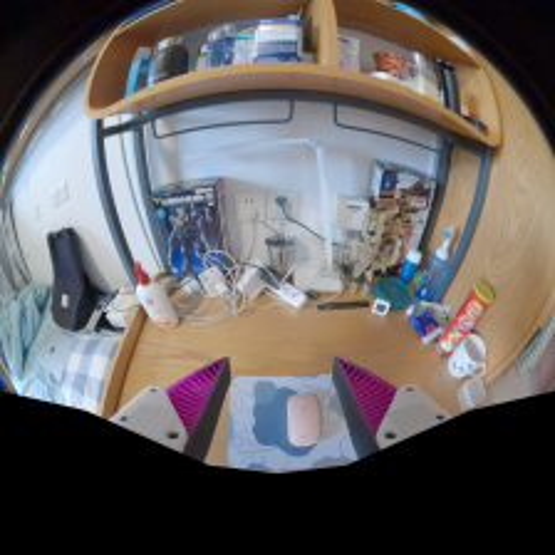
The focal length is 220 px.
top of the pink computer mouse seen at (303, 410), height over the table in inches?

1.7 inches

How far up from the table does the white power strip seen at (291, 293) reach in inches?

2.0 inches

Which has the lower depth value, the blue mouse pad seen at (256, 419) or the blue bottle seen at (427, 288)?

The blue mouse pad

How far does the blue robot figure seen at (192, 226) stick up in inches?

9.7 inches

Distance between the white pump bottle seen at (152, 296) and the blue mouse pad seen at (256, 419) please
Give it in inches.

14.3 inches

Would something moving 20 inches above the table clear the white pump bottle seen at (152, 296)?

Yes

